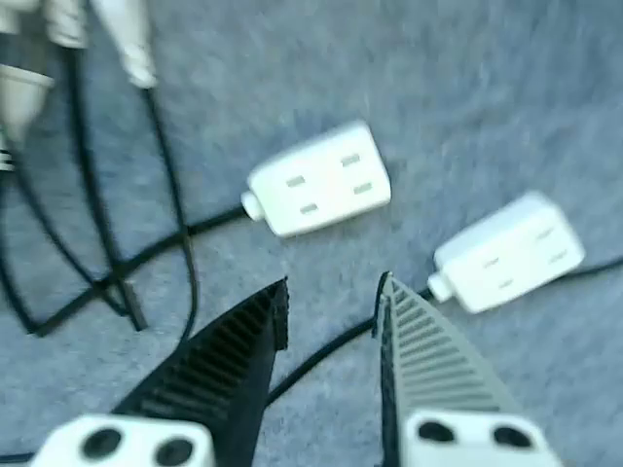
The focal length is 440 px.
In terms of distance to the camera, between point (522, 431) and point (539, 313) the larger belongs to point (539, 313).
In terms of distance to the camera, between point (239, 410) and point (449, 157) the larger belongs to point (449, 157).
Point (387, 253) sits 24.4 cm from the camera.
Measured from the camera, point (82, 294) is 26.0 cm away.
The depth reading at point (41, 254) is 25.5 cm.
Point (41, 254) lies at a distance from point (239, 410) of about 22.0 cm.
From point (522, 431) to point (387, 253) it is 17.0 cm.
